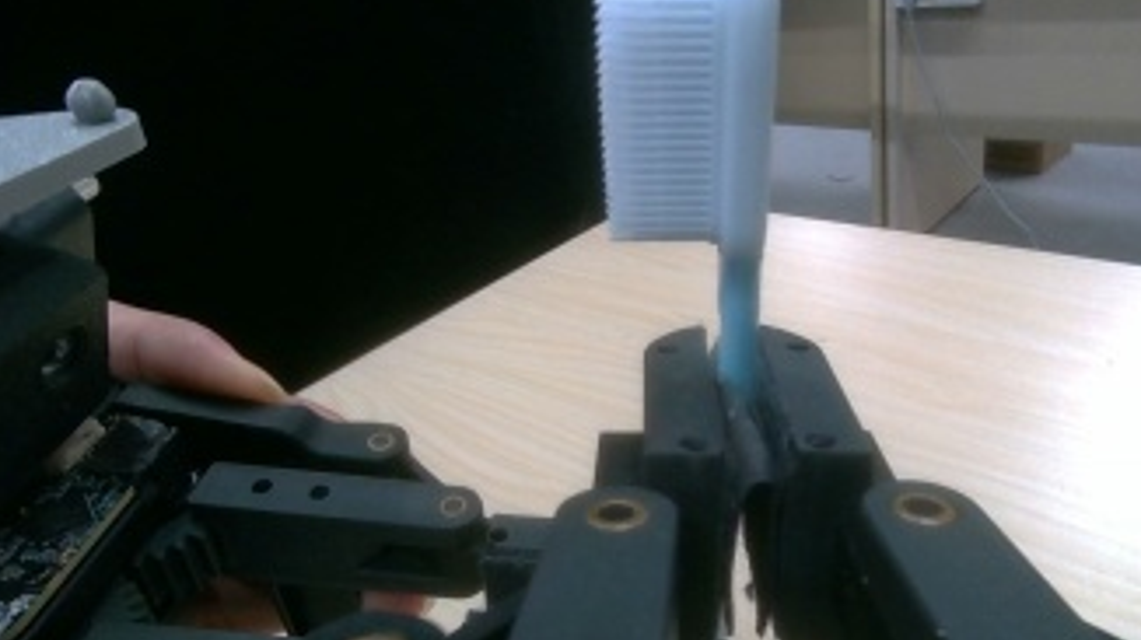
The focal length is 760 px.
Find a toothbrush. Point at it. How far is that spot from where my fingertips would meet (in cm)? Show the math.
Where the fingertips would meet: at (717, 383), depth ≈ 11.2 cm
Toothbrush: at (687, 8), depth ≈ 7.9 cm
Ahead = object depth - fingertip depth = 7.9 - 11.2 = -3.3 cm
Right of the fingertips ≈ -0.6 cm
Down from the fingertips ≈ -4.1 cm
Straight-line distance = √(ahead² + right² + down²) = √((-3.3)² + (-0.6)² + (-4.1)²) = 5.3 cm
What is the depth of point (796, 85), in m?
1.757
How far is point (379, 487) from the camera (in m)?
0.133
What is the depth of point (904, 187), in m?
1.752
